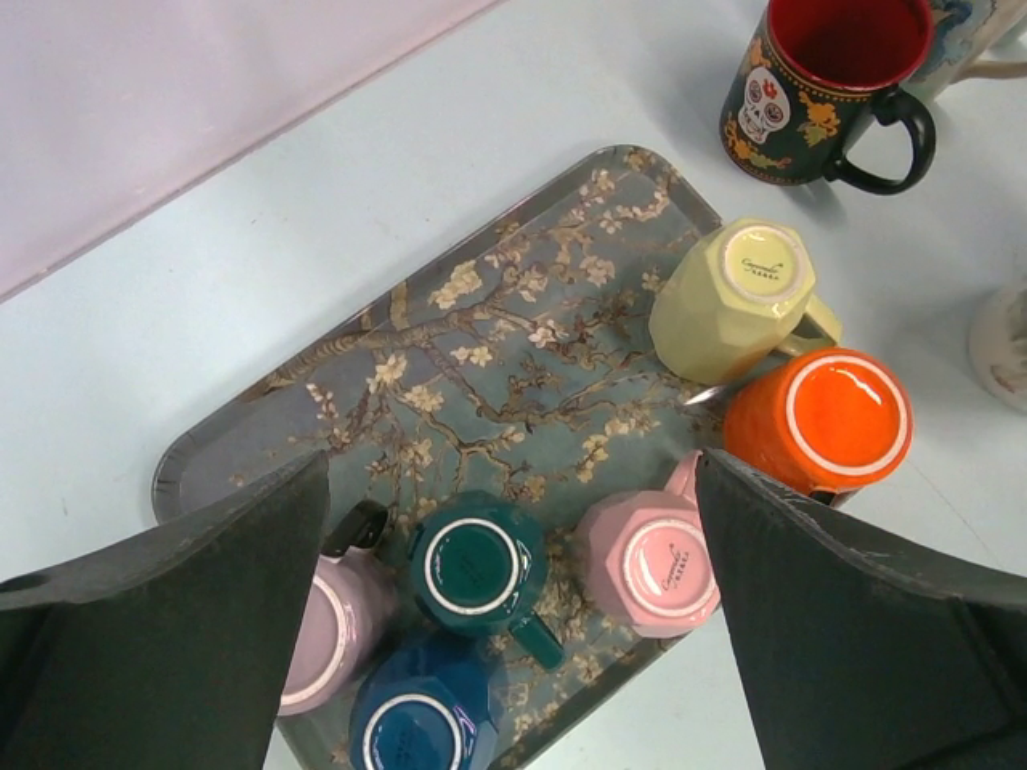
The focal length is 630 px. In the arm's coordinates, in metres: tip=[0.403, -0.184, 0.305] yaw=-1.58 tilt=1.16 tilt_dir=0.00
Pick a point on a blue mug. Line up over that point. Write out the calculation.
Blue mug: pixel (426, 709)
Going straight down, the gripper lands at: (527, 520)
Offset right in the picture ≈ -0.049 m
Offset up in the picture ≈ -0.089 m
Picture right, in the arm's axes = (cos(yaw), sin(yaw)) = (cos(-1.58), sin(-1.58)) = (-0.009, -1.000)
Picture up, in the arm's axes = (-sin(yaw), cos(yaw)) = (1.000, -0.009)
Move = offset right · picture right + offset up · picture up = -0.049 · (-0.009, -1.000) + (-0.089) · (1.000, -0.009) = (-0.089, 0.050) m
New position = tip + move = (0.403, -0.184) + (-0.089, 0.050) = (0.314, -0.134) m
Distance to move = √((-0.089)² + 0.050²) = 0.102 m
Lined up already (within 0.02 m)? 0.102 ≥ 0.02, so no
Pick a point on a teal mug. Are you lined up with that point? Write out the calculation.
Teal mug: pixel (478, 568)
Going straight down, the gripper lands at: (527, 520)
Offset right in the picture ≈ -0.025 m
Offset up in the picture ≈ -0.024 m
Picture right, in the arm's axes = (cos(yaw), sin(yaw)) = (cos(-1.58), sin(-1.58)) = (-0.009, -1.000)
Picture up, in the arm's axes = (-sin(yaw), cos(yaw)) = (1.000, -0.009)
Move = offset right · picture right + offset up · picture up = -0.025 · (-0.009, -1.000) + (-0.024) · (1.000, -0.009) = (-0.024, 0.025) m
New position = tip + move = (0.403, -0.184) + (-0.024, 0.025) = (0.379, -0.159) m
Distance to move = √((-0.024)² + 0.025²) = 0.035 m
Lined up (within 0.02 m)? 0.035 ≥ 0.02, so no
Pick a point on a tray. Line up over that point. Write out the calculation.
Tray: pixel (504, 372)
Going straight down, the gripper lands at: (527, 520)
Offset right in the picture ≈ -0.017 m
Offset up in the picture ≈ 0.111 m
Picture right, in the arm's axes = (cos(yaw), sin(yaw)) = (cos(-1.58), sin(-1.58)) = (-0.009, -1.000)
Picture up, in the arm's axes = (-sin(yaw), cos(yaw)) = (1.000, -0.009)
Move = offset right · picture right + offset up · picture up = -0.017 · (-0.009, -1.000) + 0.111 · (1.000, -0.009) = (0.111, 0.016) m
New position = tip + move = (0.403, -0.184) + (0.111, 0.016) = (0.514, -0.168) m
Distance to move = √(0.111² + 0.016²) = 0.112 m
Lined up already (within 0.02 m)? 0.112 ≥ 0.02, so no
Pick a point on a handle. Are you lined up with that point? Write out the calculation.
Handle: pixel (893, 105)
Going straight down, the gripper lands at: (527, 520)
Offset right in the picture ≈ 0.234 m
Offset up in the picture ≈ 0.255 m
Picture right, in the arm's axes = (cos(yaw), sin(yaw)) = (cos(-1.58), sin(-1.58)) = (-0.009, -1.000)
Picture up, in the arm's axes = (-sin(yaw), cos(yaw)) = (1.000, -0.009)
Move = offset right · picture right + offset up · picture up = 0.234 · (-0.009, -1.000) + 0.255 · (1.000, -0.009) = (0.253, -0.236) m
New position = tip + move = (0.403, -0.184) + (0.253, -0.236) = (0.656, -0.420) m
Distance to move = √(0.253² + (-0.236)²) = 0.346 m
Lined up (within 0.02 m)? 0.346 ≥ 0.02, so no
